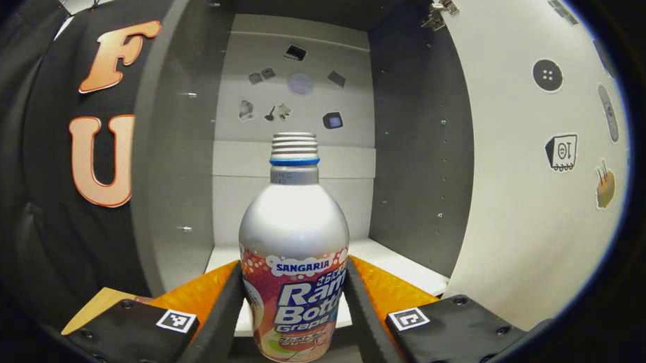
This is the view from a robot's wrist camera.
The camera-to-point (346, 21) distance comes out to 40.0 cm.
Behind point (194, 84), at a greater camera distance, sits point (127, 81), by 16.3 cm.
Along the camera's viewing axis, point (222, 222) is 40.0 cm out.
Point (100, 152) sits 37.1 cm from the camera.
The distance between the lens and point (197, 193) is 27.3 cm.
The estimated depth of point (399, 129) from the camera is 38.0 cm.
